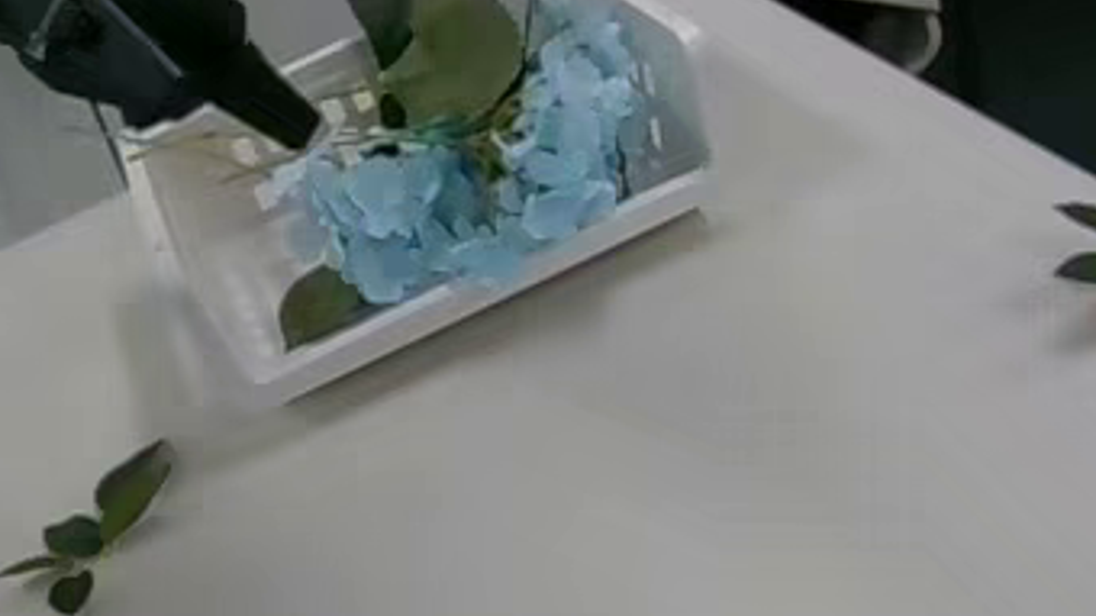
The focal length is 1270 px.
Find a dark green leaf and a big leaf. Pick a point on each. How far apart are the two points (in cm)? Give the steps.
Dark green leaf: pixel (323, 301), depth ≈ 88.0 cm
Big leaf: pixel (462, 53), depth ≈ 87.0 cm
Difference across the image ≈ 19.5 cm
Depth difference = 88.0 - 87.0 = 1.0 cm
Distance = √(difference across the image² + depth difference²) = √(19.5² + 1.0²) = 19.5 cm
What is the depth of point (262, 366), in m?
0.800
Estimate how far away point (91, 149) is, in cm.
254.3
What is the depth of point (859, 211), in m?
0.798
